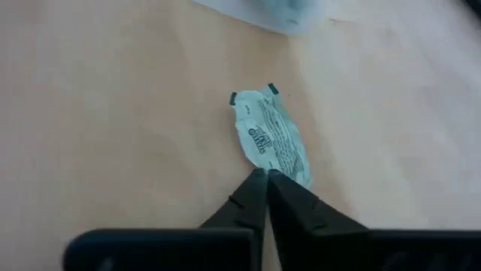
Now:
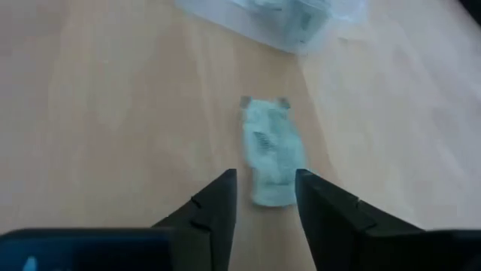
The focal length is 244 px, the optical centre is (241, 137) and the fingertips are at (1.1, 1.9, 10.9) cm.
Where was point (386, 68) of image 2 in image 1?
[377, 50]
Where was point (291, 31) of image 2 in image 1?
[282, 11]
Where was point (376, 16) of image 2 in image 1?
out of view
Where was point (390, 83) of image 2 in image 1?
[381, 65]
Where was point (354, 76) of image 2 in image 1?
[345, 58]
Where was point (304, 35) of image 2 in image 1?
[296, 15]
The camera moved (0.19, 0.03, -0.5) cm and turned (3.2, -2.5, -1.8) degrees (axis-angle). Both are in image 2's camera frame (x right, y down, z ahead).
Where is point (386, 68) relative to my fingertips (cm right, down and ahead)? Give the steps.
In image 1: (377, 50)
Lens distortion: small
Corrected for the turn = (377, 50) rotated by (-3.2, 2.5, 1.8) degrees = (391, 68)
Parallax in x = 391 - 386 = 5 px, too small to triangulate
Depth ≈ 20.4 cm
Right of the camera ≈ 12.3 cm
Down from the camera ≈ -5.8 cm
From the fingertips = (right, down, depth) - fingertips = (12.3, -5.8, 20.4) - (1.1, 1.9, 10.9) = (11.2, -7.7, 9.5) cm
Between the fingers? no
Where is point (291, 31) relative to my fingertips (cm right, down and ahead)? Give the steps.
In image 1: (282, 11)
Lens distortion: small
Corrected for the turn = (282, 11) rotated by (-3.2, 2.5, 1.8) degrees = (295, 28)
Parallax in x = 295 - 291 = 4 px, too small to triangulate
Depth ≈ 16.6 cm
Right of the camera = (x - centre x) · depth / focal length = (291 - 241) · 16.6 / 244 = 3.4 cm
Down from the camera = (y - centre y) · depth / focal length = (31 - 137) · 16.6 / 244 = -7.2 cm
From the fingertips = (right, down, depth) - fingertips = (3.4, -7.2, 16.6) - (1.1, 1.9, 10.9) = (2.3, -9.1, 5.7) cm
Between the fingers? no
